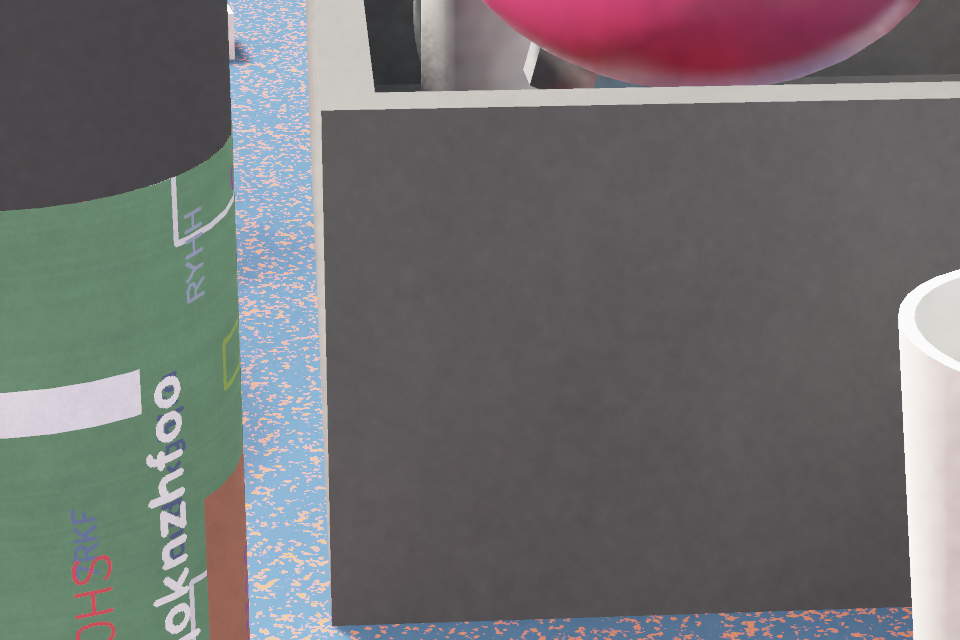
Can you tell how far the spot at pixel [577, 464] is from the camera, in centimetres? 56.3
Which one is closer up, the spot at pixel [561, 66] or the spot at pixel [877, 286]? spot at pixel [877, 286]
Give me the range from the camera to the spot at pixel [519, 419]. Give it in centimetres. 55.8
Work out how far the spot at pixel [519, 167] is from the camera's viewpoint. Give it in centimetres. 53.6
i need the depth for the spot at pixel [209, 156]
Give it in centimetres. 40.8
